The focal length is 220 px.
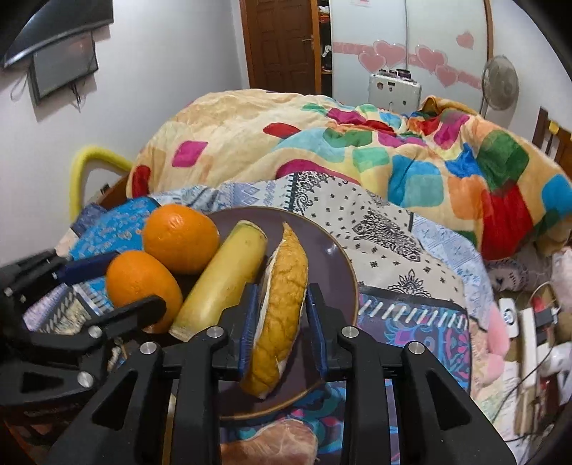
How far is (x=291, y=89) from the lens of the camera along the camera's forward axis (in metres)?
2.098

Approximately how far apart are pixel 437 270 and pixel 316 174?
0.218 meters

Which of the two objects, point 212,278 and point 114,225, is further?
point 114,225

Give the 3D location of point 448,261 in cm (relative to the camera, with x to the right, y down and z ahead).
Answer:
(28.4, 4.0, 29.2)

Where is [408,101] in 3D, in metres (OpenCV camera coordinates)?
(0.846, -0.896, 1.072)

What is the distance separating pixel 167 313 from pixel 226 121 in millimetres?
576

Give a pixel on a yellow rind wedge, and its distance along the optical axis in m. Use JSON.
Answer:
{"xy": [286, 304], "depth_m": 0.104}

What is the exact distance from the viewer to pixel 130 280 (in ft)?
0.365

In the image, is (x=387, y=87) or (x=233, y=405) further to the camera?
(x=387, y=87)

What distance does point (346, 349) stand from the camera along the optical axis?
72mm

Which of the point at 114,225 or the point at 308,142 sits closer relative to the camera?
the point at 114,225

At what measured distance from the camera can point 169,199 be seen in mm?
369

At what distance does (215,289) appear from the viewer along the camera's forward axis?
0.446 ft

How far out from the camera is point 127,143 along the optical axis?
1073 mm

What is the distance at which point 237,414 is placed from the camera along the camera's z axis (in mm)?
91

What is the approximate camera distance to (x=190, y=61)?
1327 millimetres

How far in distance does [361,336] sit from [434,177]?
0.414 metres

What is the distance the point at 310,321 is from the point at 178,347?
0.058m

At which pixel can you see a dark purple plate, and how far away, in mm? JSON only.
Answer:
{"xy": [329, 258], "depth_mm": 175}
